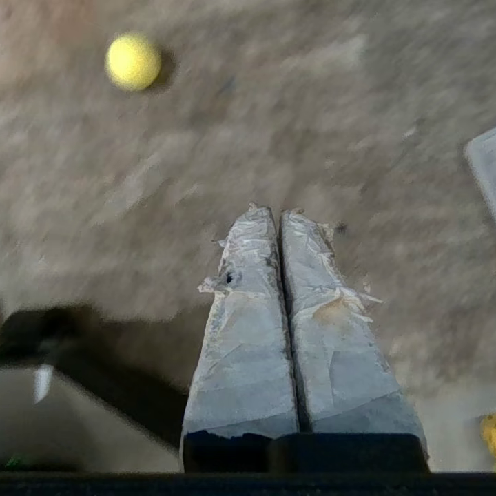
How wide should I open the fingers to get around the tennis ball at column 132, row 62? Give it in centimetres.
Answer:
My estimate is 6.6 cm.
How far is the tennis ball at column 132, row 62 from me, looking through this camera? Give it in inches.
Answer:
Roughly 21.8 in.
